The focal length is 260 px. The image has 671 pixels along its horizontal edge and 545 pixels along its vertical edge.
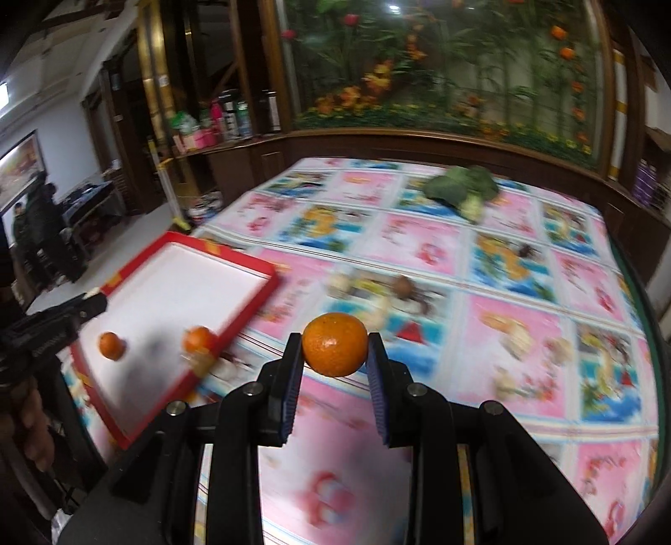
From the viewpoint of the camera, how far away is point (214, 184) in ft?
6.520

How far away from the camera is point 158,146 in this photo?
173.0 centimetres

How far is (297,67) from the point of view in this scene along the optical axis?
3.615 feet

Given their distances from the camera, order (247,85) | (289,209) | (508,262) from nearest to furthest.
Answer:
(508,262), (289,209), (247,85)

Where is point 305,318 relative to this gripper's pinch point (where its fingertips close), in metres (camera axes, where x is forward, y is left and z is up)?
(0.134, 0.029, -0.007)

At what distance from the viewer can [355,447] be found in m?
0.160

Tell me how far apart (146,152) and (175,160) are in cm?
182.5

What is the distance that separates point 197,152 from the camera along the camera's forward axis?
4.882ft

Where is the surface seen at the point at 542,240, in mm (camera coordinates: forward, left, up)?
(317, -343, 58)

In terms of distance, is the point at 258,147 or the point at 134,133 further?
the point at 134,133

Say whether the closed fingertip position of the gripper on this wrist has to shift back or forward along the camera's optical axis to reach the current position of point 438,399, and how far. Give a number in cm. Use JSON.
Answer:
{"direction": "back", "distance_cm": 6.0}

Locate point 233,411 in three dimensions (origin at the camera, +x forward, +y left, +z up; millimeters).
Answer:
(65, 29, -40)

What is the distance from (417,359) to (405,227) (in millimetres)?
221

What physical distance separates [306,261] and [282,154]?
1303 mm

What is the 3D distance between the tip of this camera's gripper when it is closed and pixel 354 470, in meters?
0.105

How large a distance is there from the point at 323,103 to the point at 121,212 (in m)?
3.409

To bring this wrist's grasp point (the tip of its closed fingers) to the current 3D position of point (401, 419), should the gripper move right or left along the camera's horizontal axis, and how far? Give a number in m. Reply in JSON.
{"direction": "right", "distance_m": 0.020}

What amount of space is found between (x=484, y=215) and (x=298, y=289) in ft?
1.103

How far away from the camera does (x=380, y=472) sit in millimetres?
142

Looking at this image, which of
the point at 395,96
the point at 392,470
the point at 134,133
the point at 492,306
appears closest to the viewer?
the point at 392,470

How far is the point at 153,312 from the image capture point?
0.278m

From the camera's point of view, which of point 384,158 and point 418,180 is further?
point 384,158

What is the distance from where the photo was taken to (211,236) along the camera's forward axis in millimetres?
413

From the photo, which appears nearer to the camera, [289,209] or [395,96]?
[289,209]

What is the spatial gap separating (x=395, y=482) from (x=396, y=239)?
0.973 feet

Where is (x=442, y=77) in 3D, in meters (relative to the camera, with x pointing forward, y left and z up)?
(0.867, -0.522, 0.942)

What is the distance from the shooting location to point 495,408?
0.204 ft
